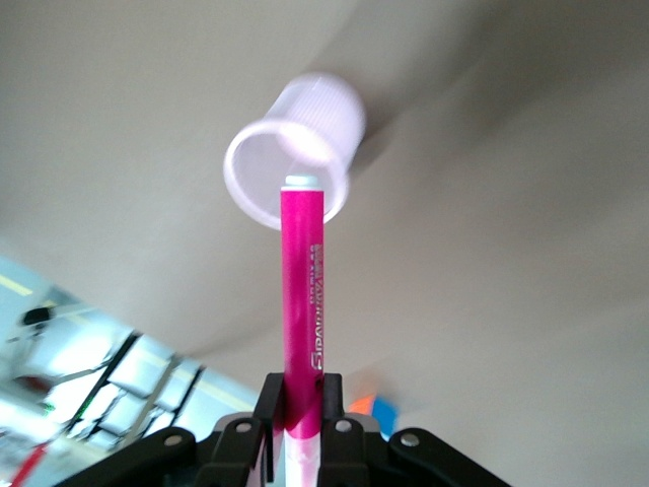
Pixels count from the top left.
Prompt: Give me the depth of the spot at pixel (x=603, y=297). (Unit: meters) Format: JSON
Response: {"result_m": 0.416}

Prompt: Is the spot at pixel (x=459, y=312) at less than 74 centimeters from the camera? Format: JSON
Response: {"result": true}

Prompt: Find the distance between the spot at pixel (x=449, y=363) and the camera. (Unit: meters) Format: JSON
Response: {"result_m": 0.564}

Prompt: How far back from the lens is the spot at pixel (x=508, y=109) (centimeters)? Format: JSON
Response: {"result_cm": 30.4}

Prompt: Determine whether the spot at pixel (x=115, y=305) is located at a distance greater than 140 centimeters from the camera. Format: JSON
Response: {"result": false}

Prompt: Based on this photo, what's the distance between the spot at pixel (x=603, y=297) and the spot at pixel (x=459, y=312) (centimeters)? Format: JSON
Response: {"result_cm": 15.1}

